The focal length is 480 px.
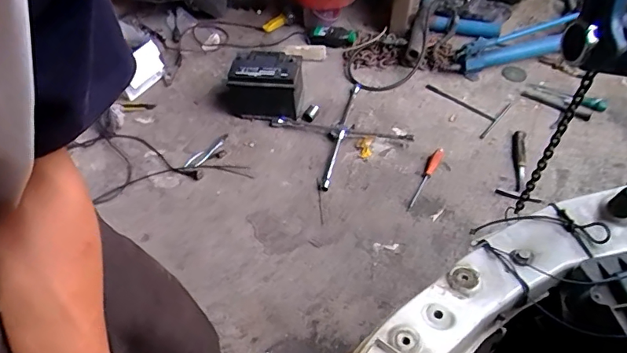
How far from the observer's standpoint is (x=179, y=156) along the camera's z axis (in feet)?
5.970

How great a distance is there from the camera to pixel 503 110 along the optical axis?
1806 millimetres

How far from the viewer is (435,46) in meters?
2.074

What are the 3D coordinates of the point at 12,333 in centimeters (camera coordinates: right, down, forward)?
(-21.6, 11.3, 33.7)

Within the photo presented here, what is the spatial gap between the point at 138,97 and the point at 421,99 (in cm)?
122.5

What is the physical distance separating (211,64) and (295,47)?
1.342 ft

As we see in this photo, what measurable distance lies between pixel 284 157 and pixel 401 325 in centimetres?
144.0

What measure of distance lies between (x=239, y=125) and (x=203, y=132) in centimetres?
15.0

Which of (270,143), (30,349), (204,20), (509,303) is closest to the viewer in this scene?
(30,349)

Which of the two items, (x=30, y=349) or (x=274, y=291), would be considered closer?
(x=30, y=349)

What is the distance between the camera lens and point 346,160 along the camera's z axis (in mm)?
1777

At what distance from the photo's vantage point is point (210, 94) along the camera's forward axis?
7.113 ft

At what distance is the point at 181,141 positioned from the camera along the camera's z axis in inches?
74.13

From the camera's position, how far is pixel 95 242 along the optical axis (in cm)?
35.4

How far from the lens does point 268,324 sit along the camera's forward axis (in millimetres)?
1371

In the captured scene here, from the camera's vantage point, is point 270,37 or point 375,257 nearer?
point 375,257

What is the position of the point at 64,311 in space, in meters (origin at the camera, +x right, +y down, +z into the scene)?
(-0.178, 0.097, 0.338)

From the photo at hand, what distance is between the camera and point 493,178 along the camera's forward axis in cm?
161.5

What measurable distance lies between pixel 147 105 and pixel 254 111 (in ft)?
1.539

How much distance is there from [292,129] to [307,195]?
36.3 centimetres

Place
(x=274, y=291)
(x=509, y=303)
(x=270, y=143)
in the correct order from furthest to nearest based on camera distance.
1. (x=270, y=143)
2. (x=274, y=291)
3. (x=509, y=303)

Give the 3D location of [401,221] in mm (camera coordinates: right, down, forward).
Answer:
(285, 145, 1560)

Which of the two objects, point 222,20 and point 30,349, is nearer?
point 30,349
